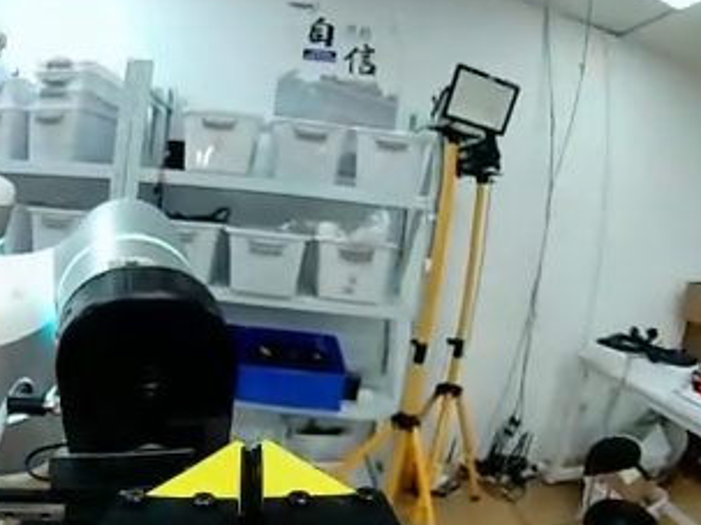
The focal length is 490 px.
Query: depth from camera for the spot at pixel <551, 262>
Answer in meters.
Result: The camera is 2.55 m from the spot at pixel <551, 262>.
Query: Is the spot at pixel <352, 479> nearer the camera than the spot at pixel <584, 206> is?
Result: yep
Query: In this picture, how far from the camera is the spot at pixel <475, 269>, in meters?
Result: 2.01 m.
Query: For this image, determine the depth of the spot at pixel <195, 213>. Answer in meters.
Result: Maybe 2.17 m.
